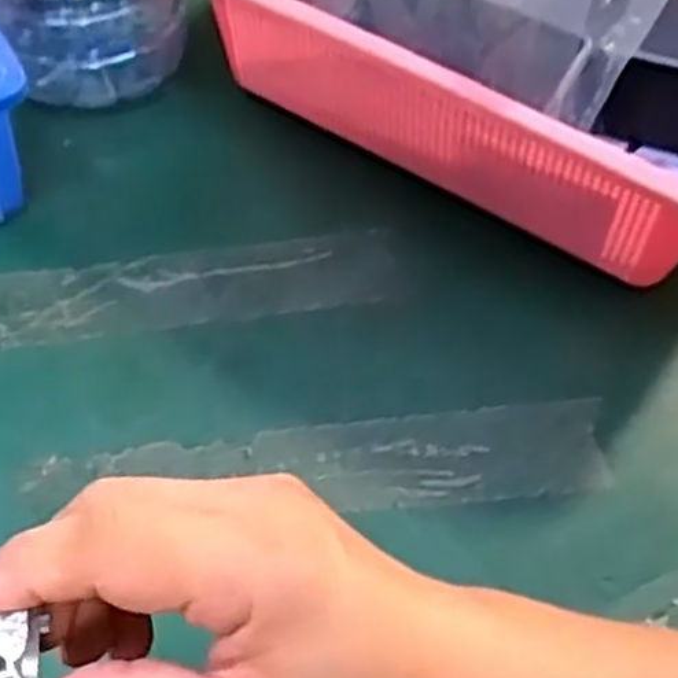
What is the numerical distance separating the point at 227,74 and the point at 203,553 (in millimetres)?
367

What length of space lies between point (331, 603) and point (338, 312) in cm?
23.6

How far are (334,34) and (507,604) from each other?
10.70 inches

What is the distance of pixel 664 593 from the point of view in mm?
359

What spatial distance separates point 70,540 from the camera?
21.0 centimetres

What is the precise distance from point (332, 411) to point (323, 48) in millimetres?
165

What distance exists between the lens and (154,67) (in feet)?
1.686

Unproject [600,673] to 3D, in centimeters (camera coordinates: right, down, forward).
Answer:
(6.9, 8.8, 25.3)

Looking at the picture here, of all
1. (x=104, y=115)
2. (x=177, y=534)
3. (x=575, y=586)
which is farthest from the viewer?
(x=104, y=115)

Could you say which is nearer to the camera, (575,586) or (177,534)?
(177,534)

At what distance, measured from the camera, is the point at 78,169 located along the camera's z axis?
478 mm

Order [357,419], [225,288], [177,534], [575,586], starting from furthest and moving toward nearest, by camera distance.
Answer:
[225,288] > [357,419] > [575,586] > [177,534]

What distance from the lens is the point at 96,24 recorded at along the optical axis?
51.5cm

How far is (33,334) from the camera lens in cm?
40.9

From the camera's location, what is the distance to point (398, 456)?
38.6cm

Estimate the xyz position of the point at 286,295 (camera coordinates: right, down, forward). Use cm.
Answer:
(-2.4, -1.9, 44.0)

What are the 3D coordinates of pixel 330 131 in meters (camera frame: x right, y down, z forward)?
(-0.005, -0.103, 0.499)

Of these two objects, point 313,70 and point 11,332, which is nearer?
point 11,332

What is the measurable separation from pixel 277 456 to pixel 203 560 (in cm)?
17.7

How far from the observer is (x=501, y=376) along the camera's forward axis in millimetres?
422

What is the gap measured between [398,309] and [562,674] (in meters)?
0.223

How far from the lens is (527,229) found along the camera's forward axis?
0.461 m

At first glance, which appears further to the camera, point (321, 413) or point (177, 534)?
point (321, 413)
